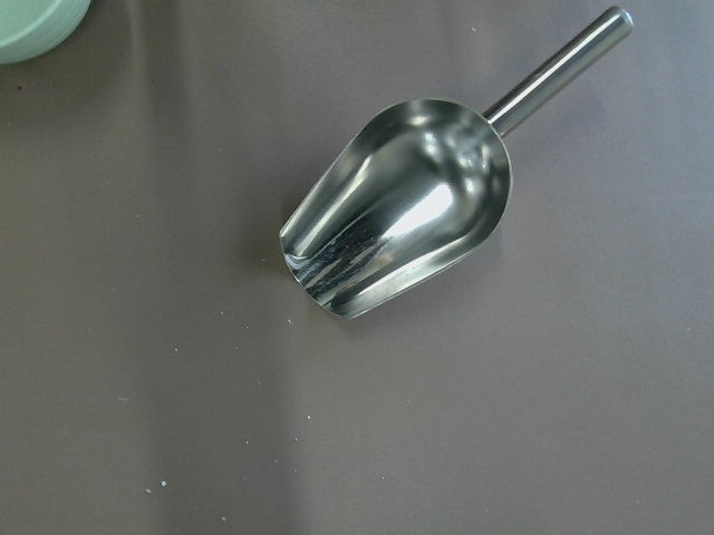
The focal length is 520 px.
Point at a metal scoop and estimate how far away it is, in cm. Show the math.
Position in the image: (413, 194)
Endpoints: (415, 100), (507, 193)
Size in the image = sqrt((507 - 415)^2 + (193 - 100)^2) = 131 px
Actual size ≈ 7.5 cm
Depth = focal length * actual size / size in the image = 520 * 7.5 / 131 = 29.8 cm
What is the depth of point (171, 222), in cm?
33.5
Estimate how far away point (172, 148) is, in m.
0.336
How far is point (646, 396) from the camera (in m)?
0.331
